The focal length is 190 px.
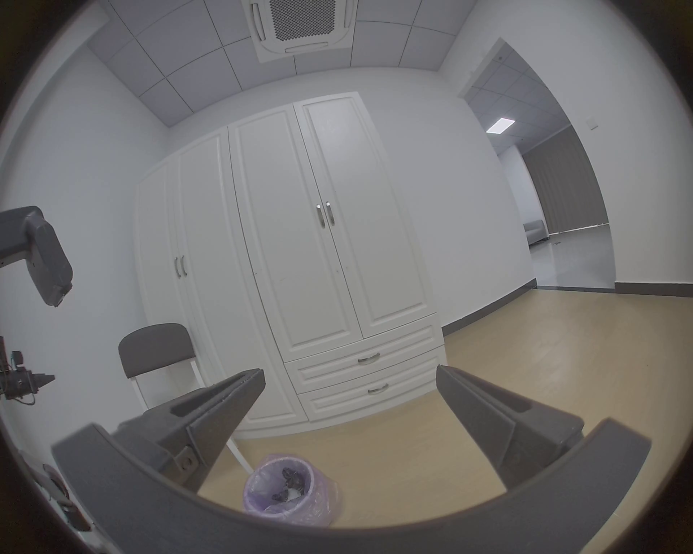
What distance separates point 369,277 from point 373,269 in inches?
1.69

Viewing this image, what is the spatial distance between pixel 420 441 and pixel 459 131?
251.1cm

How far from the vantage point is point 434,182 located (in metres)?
1.418

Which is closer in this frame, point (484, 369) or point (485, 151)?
point (484, 369)

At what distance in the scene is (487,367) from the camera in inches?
34.42

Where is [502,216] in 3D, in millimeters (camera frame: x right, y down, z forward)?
(1565, -611, 1489)

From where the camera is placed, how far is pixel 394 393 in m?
0.863

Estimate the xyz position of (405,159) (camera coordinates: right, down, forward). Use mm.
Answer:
(507, -1006, 1393)

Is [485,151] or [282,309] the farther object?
[485,151]

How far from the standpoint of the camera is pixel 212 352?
792mm

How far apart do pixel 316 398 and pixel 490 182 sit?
2.327 meters

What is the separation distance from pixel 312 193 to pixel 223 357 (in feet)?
2.999

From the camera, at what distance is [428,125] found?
1.413 metres

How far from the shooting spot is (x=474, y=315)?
1475 millimetres

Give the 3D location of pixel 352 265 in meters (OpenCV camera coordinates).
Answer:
(0.027, -0.054, 0.844)

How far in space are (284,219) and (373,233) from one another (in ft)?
1.358

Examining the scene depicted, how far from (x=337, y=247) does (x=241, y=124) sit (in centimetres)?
91.1

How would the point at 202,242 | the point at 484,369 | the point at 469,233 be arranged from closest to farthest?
1. the point at 202,242
2. the point at 484,369
3. the point at 469,233

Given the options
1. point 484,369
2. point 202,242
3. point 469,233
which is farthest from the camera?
point 469,233

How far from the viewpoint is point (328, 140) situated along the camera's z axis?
0.824 metres

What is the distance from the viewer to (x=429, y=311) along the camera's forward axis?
874mm

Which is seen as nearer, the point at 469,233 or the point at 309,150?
the point at 309,150

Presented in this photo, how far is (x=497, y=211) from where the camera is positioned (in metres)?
1.483
